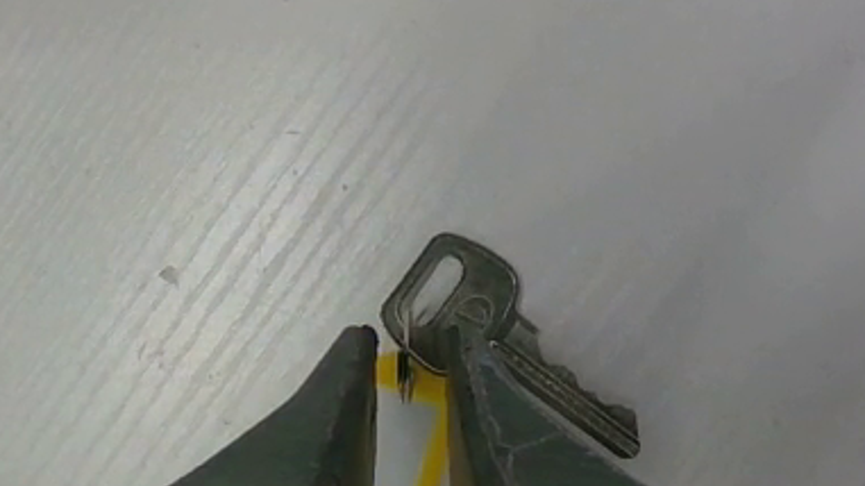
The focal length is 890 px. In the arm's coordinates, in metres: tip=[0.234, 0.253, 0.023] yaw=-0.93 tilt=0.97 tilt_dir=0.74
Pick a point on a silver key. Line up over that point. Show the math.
Silver key: at (418, 316)
Spot straight below the gripper: (424, 338)
Gap right in the image ≈ -0.001 m
Gap up in the image ≈ 0.005 m
Image right, in the arm's axes = (cos(yaw), sin(yaw)) = (cos(-0.93), sin(-0.93)) = (0.598, -0.802)
Image up, in the arm's axes = (-sin(yaw), cos(yaw)) = (0.802, 0.598)
Move = gap right × image right + gap up × image up = -0.001 × (0.598, -0.802) + 0.005 × (0.802, 0.598) = (0.003, 0.004) m
Target = tip + move = (0.234, 0.253) + (0.003, 0.004) = (0.237, 0.257) m
Length of the move = √(0.003² + 0.004²) = 0.005 m
Lined up before moving (within 0.02 m)? 0.005 < 0.02, so yes
